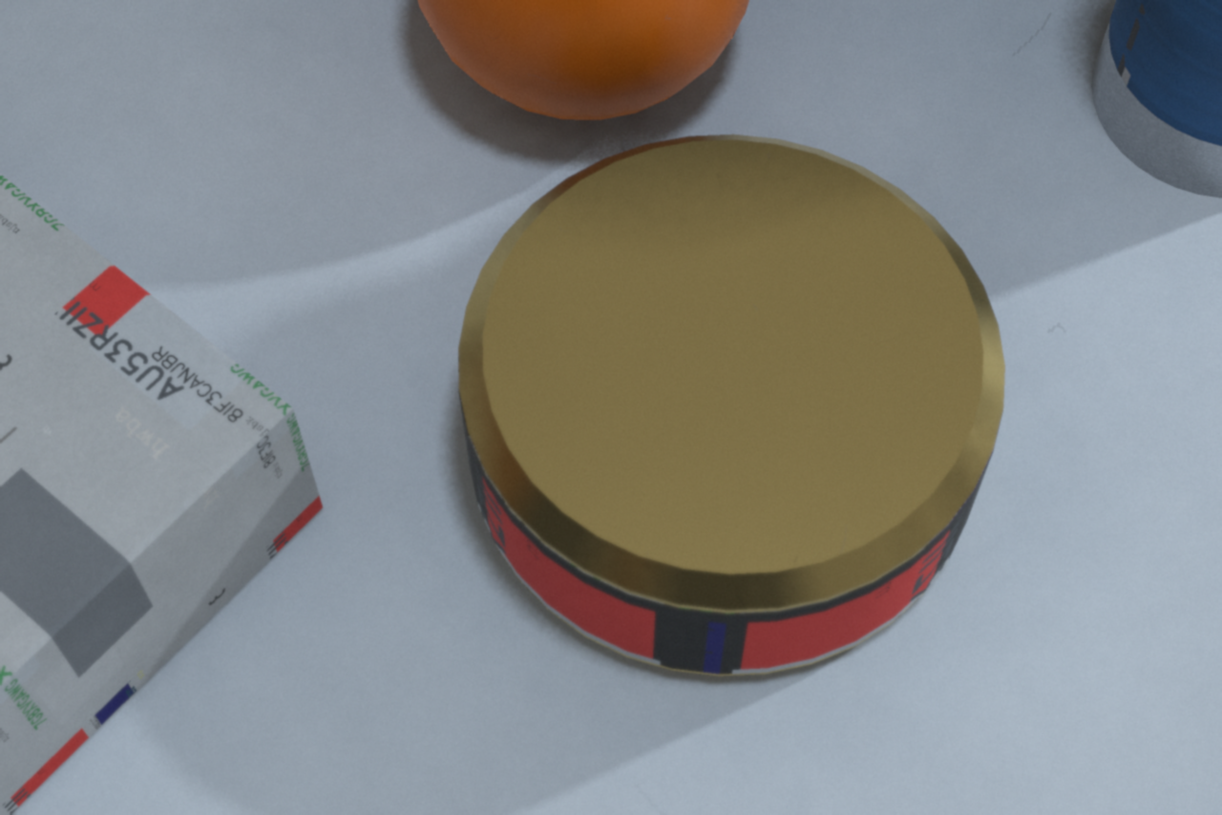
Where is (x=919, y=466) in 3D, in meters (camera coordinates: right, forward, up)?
(0.046, 0.292, -0.009)

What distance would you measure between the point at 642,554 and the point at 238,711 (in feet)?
0.241

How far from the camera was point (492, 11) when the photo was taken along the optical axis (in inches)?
12.85

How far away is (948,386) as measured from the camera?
0.298 m

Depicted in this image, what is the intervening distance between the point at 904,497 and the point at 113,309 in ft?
0.407

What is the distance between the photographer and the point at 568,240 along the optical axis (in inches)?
12.23

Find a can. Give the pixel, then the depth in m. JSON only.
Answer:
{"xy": [728, 402], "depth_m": 0.297}

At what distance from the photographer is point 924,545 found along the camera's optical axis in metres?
0.290

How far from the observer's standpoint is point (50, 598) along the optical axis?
28.0cm

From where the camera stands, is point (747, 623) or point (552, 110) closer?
point (747, 623)

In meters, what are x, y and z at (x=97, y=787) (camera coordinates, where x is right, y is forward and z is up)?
(-0.080, 0.304, -0.059)

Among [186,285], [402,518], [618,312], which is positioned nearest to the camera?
[618,312]

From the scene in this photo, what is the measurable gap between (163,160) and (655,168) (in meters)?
0.100

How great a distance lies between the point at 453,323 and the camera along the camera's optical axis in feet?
1.129

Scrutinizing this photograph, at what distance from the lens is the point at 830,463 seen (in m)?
0.292

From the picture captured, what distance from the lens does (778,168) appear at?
0.317 metres

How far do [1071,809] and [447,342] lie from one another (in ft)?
0.426

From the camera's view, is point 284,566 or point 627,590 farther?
point 284,566
